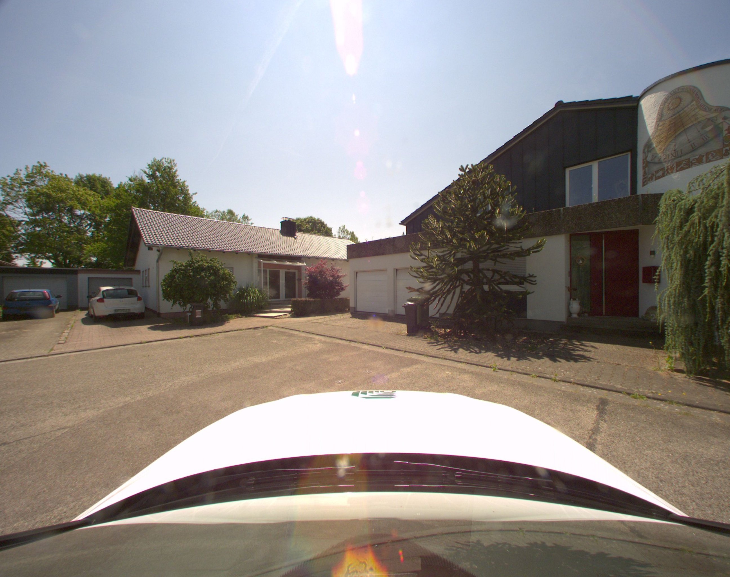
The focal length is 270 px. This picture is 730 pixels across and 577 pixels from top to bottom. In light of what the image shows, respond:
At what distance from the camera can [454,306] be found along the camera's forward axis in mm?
8462

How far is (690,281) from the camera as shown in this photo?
4072mm

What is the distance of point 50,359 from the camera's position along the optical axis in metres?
6.16

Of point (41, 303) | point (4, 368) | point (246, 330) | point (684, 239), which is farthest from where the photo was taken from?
point (41, 303)

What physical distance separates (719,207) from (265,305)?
15.8 m

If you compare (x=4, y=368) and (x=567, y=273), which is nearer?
(x=4, y=368)

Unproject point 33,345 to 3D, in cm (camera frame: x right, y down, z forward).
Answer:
(-949, 163, 770)

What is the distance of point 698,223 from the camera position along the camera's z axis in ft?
12.1

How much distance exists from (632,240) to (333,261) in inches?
673

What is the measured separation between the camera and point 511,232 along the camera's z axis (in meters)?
7.24

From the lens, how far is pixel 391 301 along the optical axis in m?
12.7

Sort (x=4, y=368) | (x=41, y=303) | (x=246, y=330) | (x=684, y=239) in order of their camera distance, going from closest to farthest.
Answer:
(x=684, y=239)
(x=4, y=368)
(x=246, y=330)
(x=41, y=303)

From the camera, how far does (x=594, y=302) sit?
26.9 ft

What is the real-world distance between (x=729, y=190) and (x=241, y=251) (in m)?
17.1

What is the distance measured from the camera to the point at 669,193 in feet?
15.5

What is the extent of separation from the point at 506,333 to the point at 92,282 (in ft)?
83.2

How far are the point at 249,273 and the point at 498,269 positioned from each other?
1398cm

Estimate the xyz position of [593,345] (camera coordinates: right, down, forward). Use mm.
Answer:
(5037, 1304, 6152)

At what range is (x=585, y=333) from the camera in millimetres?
7347

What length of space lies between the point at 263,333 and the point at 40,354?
5138mm

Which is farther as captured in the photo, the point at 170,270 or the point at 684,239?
the point at 170,270

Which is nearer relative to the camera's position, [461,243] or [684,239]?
[684,239]

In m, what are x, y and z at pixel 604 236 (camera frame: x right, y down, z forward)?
(6.96, -1.47, 8.10)
